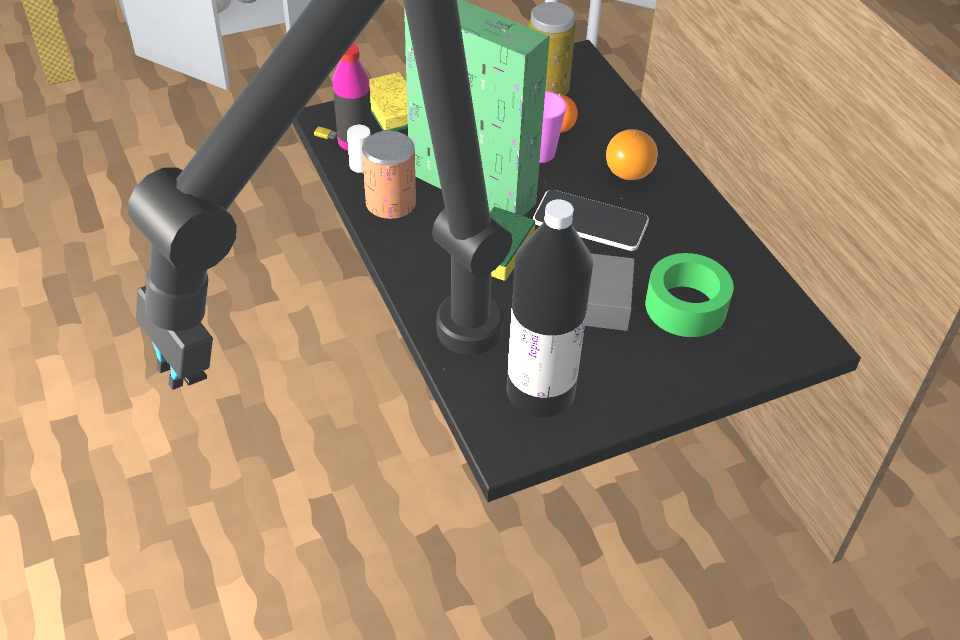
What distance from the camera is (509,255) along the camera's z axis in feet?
5.116

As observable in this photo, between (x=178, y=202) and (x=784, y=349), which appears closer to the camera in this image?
(x=178, y=202)

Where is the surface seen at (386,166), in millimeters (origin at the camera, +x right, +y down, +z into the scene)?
(-130, -213, 1573)

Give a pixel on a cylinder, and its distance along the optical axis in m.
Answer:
[354, 146], 1.682 m

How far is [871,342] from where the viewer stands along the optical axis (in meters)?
1.691

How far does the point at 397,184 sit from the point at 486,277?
0.269m

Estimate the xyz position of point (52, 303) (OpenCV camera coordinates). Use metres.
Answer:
(-0.887, -0.034, 2.349)

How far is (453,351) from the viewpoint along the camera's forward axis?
1479 mm

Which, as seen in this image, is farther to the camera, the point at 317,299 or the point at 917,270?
the point at 317,299

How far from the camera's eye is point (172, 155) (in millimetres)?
2674

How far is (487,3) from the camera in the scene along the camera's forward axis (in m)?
3.140

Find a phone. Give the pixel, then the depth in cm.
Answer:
[600, 220], 164.8 cm

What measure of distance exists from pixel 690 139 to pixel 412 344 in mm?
782

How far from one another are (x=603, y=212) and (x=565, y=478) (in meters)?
0.622

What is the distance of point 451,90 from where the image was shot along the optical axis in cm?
115.3

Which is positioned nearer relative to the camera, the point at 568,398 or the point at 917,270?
the point at 568,398

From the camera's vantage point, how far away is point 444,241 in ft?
4.490

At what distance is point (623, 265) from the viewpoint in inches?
60.45

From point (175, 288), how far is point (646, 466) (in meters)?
1.261
